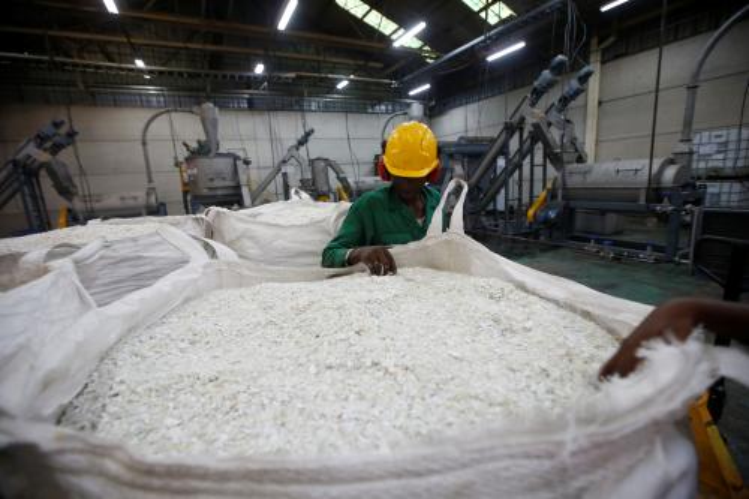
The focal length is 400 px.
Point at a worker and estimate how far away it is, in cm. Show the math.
Pixel: (391, 204)
Edge pixels: (354, 264), (430, 131)
Size in pixels = sqrt((430 - 354)**2 + (264 - 131)**2) = 153 px
Real size ~ 69.6 cm
Distance from the camera = focal length * real size / size in pixels = 400 * 69.6 / 153 = 182.0 cm
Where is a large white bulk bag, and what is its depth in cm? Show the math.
Pixel: (279, 231)
Edge pixels: (213, 234), (339, 228)
Size in pixels = sqrt((339 - 213)**2 + (234 - 228)**2) = 126 px
Real size ~ 72.7 cm
Distance from the camera = focal length * real size / size in pixels = 400 * 72.7 / 126 = 230.8 cm
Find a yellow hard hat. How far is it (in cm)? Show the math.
Pixel: (411, 150)
Edge pixels: (402, 176), (421, 123)
Size in pixels = sqrt((421 - 402)**2 + (176 - 123)**2) = 56 px
Real size ~ 23.0 cm
Distance from the camera = focal length * real size / size in pixels = 400 * 23.0 / 56 = 164.3 cm
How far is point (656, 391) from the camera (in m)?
0.702
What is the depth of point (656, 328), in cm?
76.0
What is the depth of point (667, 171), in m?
3.247
